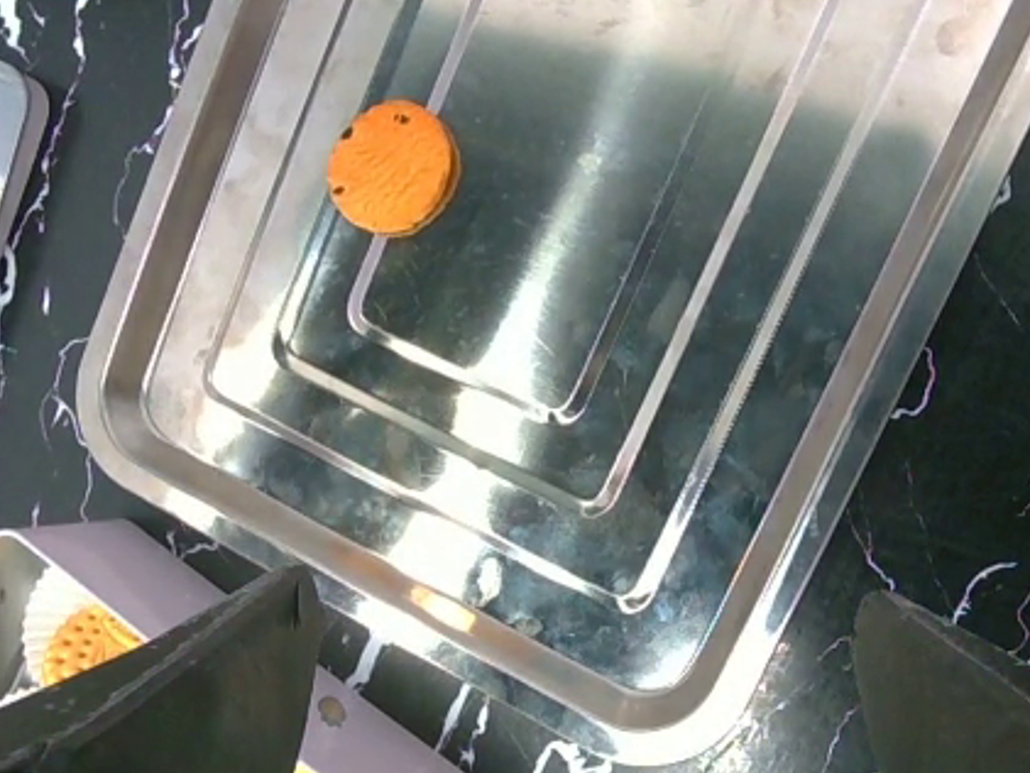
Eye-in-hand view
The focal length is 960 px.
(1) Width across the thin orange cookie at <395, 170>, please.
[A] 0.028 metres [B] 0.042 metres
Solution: [B]
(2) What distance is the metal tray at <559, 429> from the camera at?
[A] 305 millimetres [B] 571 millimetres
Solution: [A]
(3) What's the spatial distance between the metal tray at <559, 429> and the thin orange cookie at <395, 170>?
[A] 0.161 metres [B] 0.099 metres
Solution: [B]
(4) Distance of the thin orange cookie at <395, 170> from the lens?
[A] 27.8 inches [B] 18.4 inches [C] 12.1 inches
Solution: [C]
